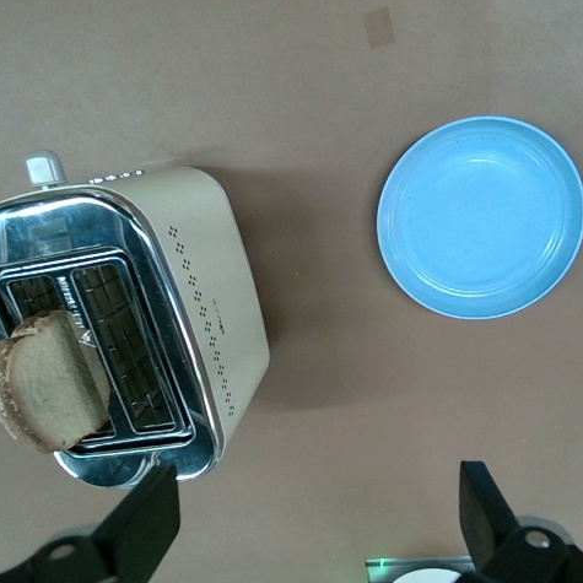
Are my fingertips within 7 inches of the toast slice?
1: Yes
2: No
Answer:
2
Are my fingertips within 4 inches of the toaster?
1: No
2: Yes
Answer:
1
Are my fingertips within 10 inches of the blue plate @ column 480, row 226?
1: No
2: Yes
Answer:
1
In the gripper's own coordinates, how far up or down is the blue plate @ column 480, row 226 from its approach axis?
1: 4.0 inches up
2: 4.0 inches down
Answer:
1
